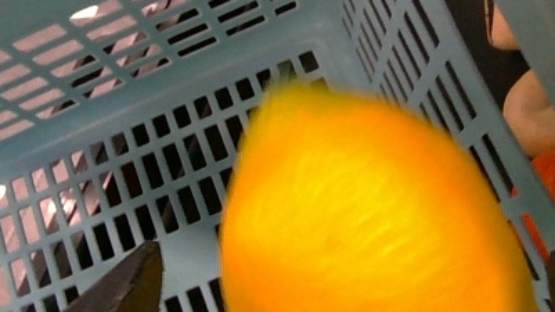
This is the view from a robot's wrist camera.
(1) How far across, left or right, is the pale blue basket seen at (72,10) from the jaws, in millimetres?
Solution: left by 113mm
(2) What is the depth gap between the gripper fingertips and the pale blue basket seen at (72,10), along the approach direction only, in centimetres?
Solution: ~16.5cm
